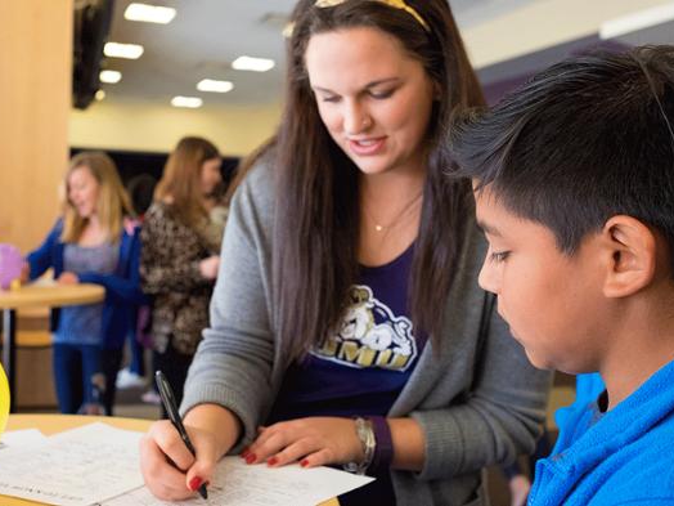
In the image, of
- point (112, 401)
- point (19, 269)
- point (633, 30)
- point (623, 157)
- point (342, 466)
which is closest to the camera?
point (623, 157)

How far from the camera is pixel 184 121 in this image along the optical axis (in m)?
13.2

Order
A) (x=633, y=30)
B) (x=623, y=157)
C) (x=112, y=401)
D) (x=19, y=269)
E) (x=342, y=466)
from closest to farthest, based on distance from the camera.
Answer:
1. (x=623, y=157)
2. (x=342, y=466)
3. (x=19, y=269)
4. (x=112, y=401)
5. (x=633, y=30)

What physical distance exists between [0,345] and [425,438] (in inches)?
149

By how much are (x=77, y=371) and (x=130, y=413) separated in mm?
862

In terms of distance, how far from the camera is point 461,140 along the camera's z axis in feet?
2.56

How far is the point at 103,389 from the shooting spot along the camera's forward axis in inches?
138

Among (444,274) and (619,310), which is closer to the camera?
(619,310)

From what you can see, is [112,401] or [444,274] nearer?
[444,274]

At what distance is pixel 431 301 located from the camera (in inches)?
46.7

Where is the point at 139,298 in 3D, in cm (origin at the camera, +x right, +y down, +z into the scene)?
(-84, 19, 347)

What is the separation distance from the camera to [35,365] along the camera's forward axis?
4513mm

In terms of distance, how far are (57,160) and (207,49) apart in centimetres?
407

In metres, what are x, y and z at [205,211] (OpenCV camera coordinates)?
(-0.59, -0.18, 3.62)

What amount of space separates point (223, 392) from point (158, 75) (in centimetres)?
962

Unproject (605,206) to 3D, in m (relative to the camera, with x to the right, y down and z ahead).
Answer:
(0.22, -0.04, 0.66)

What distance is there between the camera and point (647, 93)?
0.66 meters

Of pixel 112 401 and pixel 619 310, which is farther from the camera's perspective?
pixel 112 401

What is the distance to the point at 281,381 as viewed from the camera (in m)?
1.28

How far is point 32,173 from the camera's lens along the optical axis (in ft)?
15.9

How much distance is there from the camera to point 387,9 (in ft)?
3.88

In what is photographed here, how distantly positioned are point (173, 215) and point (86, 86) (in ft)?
24.0

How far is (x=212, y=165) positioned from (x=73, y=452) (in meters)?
2.87
